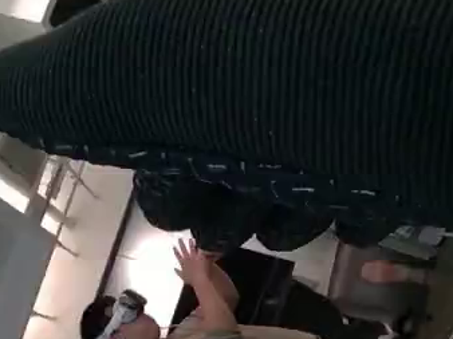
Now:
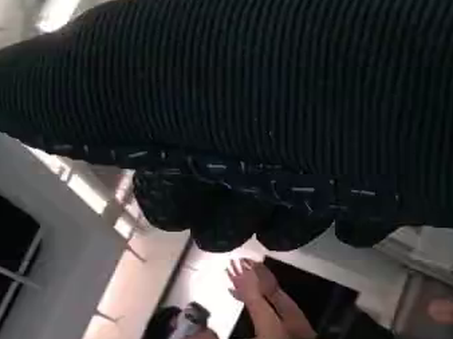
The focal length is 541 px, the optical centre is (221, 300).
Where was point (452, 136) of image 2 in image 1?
on the gripper
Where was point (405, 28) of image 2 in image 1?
on the gripper
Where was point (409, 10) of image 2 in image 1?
on the gripper
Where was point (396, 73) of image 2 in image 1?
on the gripper
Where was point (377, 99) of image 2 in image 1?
on the gripper
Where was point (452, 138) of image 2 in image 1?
on the gripper
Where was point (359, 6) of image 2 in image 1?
on the gripper
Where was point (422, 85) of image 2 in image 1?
on the gripper
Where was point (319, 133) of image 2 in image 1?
on the gripper
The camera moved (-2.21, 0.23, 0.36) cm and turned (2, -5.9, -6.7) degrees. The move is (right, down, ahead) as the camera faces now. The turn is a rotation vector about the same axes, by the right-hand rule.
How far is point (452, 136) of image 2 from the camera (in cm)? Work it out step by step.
Match in image 1: it moves with the camera, so can't triangulate
Depth by eye ≈ 6.4 cm
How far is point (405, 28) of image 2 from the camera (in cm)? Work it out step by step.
Match in image 1: it moves with the camera, so can't triangulate
Depth by eye ≈ 6.4 cm
